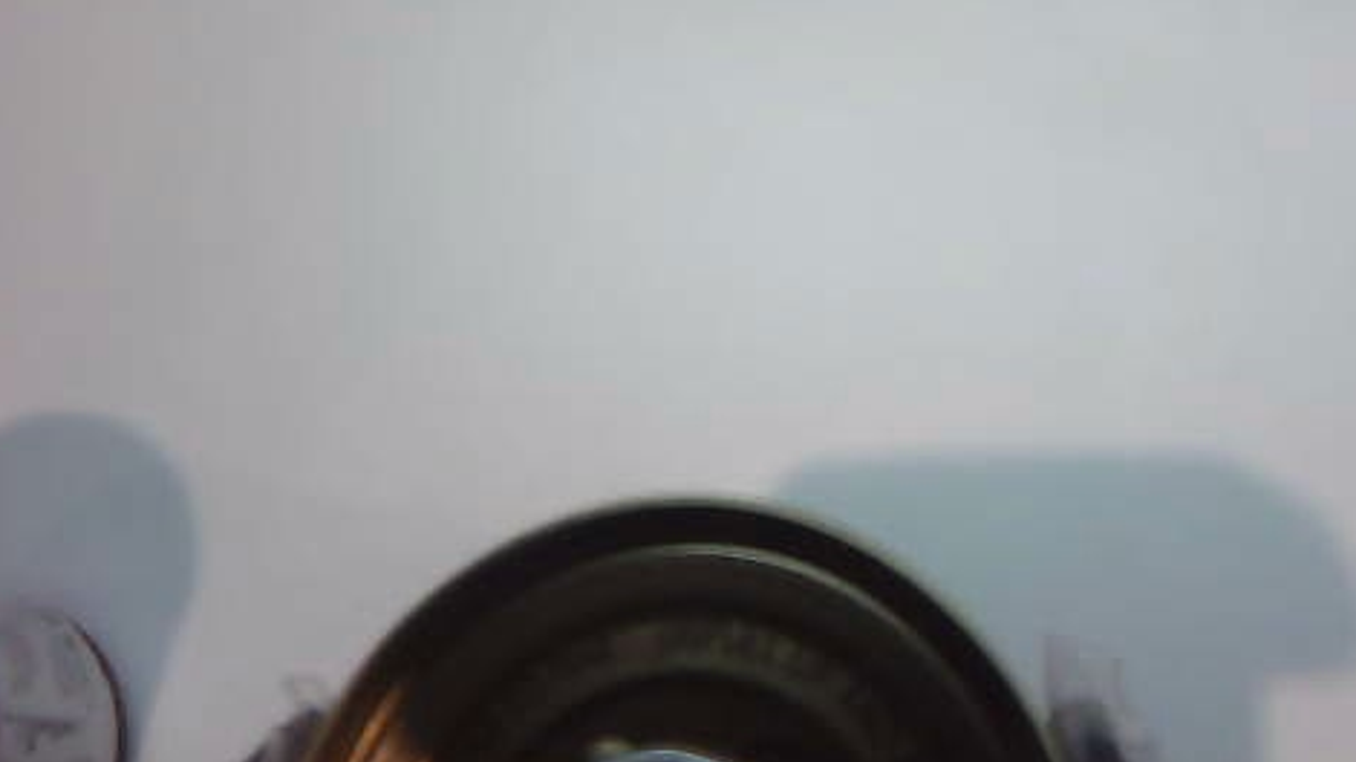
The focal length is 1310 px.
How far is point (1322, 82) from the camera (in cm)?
21.6
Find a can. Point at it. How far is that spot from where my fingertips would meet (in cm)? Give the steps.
Where the fingertips would meet: at (695, 726), depth ~ 9.6 cm
Can: at (696, 708), depth ~ 9.1 cm
Ahead = object depth - fingertip depth = 9.1 - 9.6 = -0.5 cm
Right of the fingertips ~ 0.1 cm
Down from the fingertips ~ -0.3 cm
Distance = sqrt(ahead**2 + right**2 + down**2) = sqrt((-0.5)**2 + 0.1**2 + (-0.3)**2) = 0.6 cm
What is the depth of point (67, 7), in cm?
25.6
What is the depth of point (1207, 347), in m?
0.20
